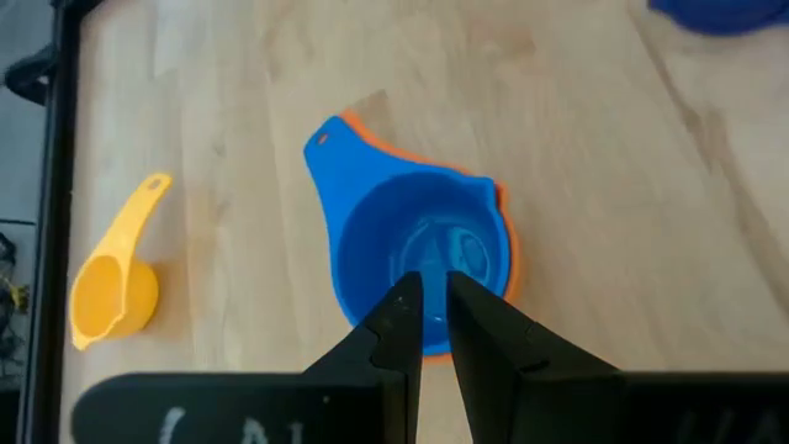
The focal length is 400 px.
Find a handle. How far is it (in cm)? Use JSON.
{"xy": [118, 242], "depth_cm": 29.2}
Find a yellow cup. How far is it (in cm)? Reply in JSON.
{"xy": [116, 285], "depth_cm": 30.8}
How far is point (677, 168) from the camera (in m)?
0.181
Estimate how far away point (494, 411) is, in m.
0.069
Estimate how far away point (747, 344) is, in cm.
15.8
